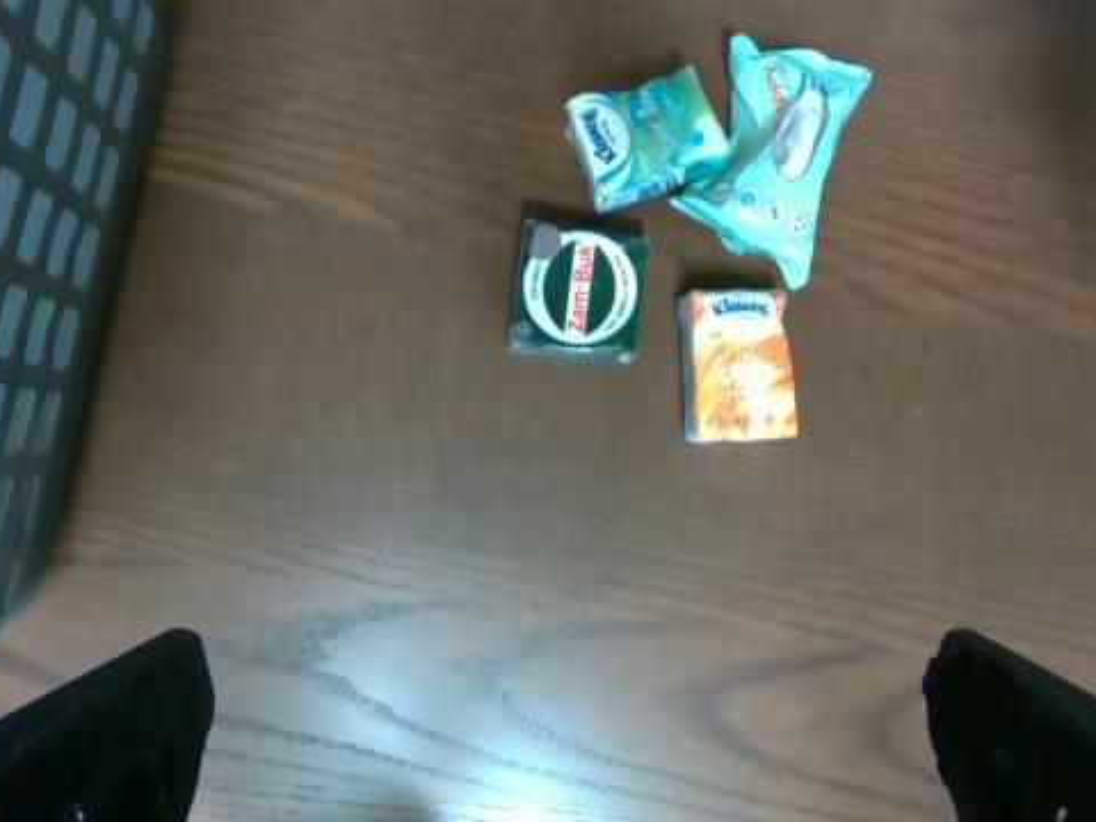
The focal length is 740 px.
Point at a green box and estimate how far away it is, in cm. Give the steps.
Pixel: (585, 263)
Edges: (571, 356), (587, 229)
Size in the image = sqrt((587 - 571)^2 + (356 - 229)^2) = 128 px
Physical size ≈ 6.3 cm
Distance from the camera = focal length * physical size / size in the image = 740 * 6.3 / 128 = 36.4 cm
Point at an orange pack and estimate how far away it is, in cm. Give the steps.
Pixel: (736, 350)
Edges: (733, 290), (742, 438)
Size in the image = sqrt((742 - 733)^2 + (438 - 290)^2) = 148 px
Physical size ≈ 7.2 cm
Distance from the camera = focal length * physical size / size in the image = 740 * 7.2 / 148 = 36.0 cm
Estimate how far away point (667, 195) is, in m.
0.379
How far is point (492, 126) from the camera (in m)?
0.387
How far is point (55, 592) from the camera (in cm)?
35.3
